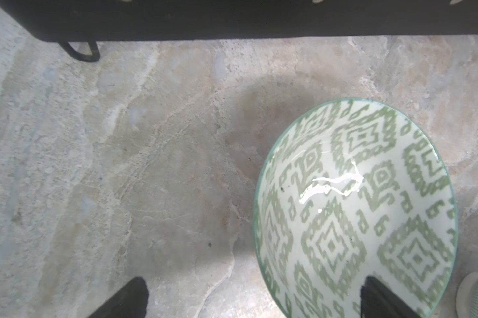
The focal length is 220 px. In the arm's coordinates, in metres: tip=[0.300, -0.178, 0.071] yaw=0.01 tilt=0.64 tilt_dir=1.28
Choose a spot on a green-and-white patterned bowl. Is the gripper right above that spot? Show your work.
Green-and-white patterned bowl: at (355, 212)
Going straight down, the gripper lands at: (237, 251)
Offset right in the picture ≈ 0.083 m
Offset up in the picture ≈ 0.024 m
Picture right, in the arm's axes = (cos(yaw), sin(yaw)) = (cos(0.01), sin(0.01)) = (1.000, 0.010)
Picture up, in the arm's axes = (-sin(yaw), cos(yaw)) = (-0.010, 1.000)
Move = offset right × picture right + offset up × picture up = 0.083 × (1.000, 0.010) + 0.024 × (-0.010, 1.000) = (0.083, 0.025) m
New position = tip + move = (0.300, -0.178) + (0.083, 0.025) = (0.383, -0.153) m
Distance to move = √(0.083² + 0.025²) = 0.087 m
Lined up (within 0.02 m)? 0.087 ≥ 0.02, so no
